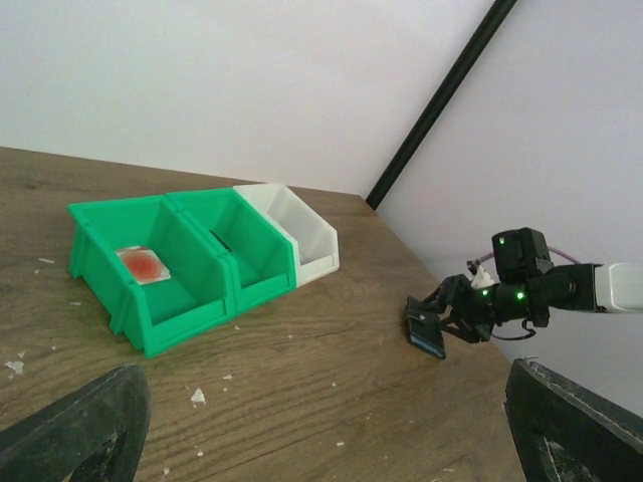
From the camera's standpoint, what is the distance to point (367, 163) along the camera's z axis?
0.99 meters

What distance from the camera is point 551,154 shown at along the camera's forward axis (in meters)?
0.78

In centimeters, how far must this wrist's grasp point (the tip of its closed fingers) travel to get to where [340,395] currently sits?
43.4

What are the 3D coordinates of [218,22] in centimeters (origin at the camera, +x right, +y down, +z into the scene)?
(-16.2, -33.5, 58.8)

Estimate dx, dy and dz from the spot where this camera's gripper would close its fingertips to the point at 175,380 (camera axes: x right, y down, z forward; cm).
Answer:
(-15.7, 10.7, 31.3)

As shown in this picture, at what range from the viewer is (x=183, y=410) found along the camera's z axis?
38.8 centimetres

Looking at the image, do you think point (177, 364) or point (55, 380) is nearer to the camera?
point (55, 380)

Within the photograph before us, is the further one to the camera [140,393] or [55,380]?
[55,380]

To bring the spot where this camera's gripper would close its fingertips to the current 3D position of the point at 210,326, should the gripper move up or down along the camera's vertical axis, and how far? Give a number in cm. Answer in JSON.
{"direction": "down", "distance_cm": 5.9}

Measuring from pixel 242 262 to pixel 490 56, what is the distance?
717 millimetres

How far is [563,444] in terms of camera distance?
0.247 ft

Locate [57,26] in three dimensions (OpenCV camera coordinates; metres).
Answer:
(-0.340, -0.277, 0.495)

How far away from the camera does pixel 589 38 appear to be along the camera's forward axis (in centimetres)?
73.1

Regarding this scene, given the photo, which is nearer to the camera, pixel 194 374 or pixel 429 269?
pixel 194 374

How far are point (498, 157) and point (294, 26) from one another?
0.50 m

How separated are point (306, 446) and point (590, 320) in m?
0.59

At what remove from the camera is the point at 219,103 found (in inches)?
26.72

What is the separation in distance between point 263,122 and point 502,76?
1.734ft

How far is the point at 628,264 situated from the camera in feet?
1.47

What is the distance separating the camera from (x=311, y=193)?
3.046 feet

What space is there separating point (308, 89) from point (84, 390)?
751 millimetres

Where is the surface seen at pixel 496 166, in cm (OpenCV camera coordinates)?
(37.3, -17.1, 85.4)

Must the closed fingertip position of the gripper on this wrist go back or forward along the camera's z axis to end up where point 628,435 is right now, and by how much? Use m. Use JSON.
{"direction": "back", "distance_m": 0.036}

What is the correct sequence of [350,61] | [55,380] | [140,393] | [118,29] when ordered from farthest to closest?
[350,61] → [118,29] → [55,380] → [140,393]

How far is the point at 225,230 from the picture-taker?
0.62 metres

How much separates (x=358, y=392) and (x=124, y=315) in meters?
0.30

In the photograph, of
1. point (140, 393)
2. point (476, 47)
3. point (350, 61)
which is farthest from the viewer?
point (476, 47)
